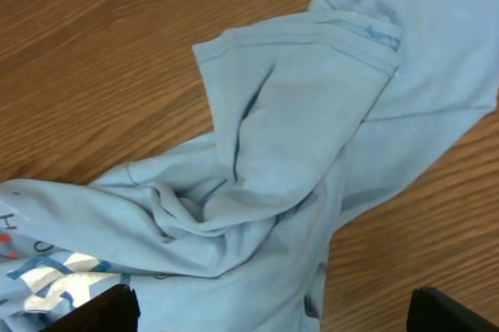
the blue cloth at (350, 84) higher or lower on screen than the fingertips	higher
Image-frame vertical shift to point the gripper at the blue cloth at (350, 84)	up
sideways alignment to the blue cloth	right by 5.8 cm
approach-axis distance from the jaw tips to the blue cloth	20.8 cm
